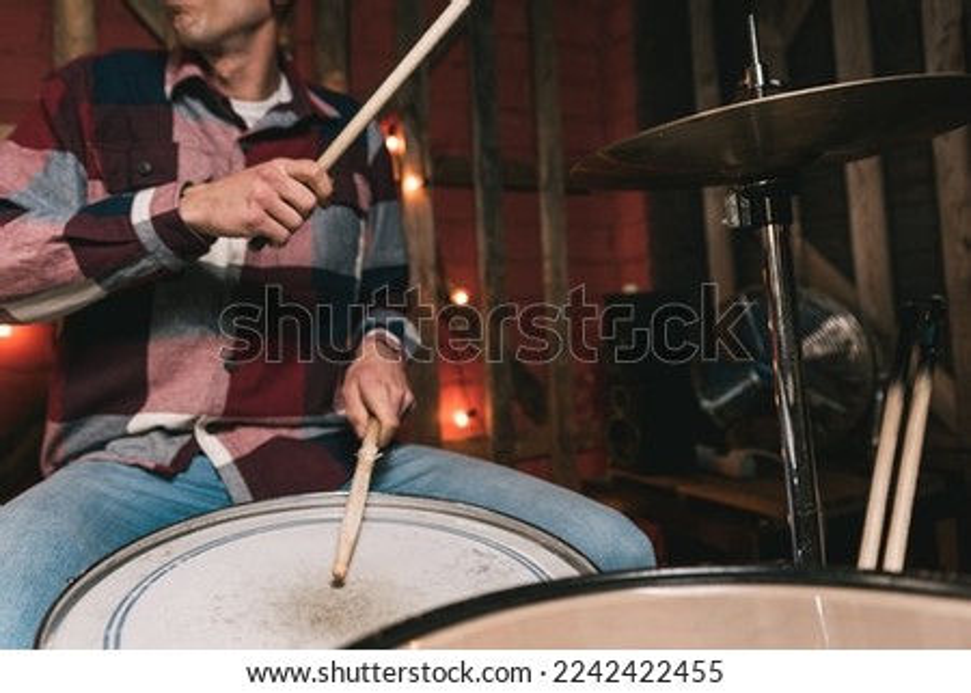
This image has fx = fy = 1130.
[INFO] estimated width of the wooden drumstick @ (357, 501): 1.2 cm
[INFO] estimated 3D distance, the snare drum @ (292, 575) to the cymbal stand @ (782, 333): 47.3 cm
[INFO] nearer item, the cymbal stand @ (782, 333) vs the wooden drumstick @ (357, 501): The wooden drumstick
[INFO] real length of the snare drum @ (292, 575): 33.8 cm
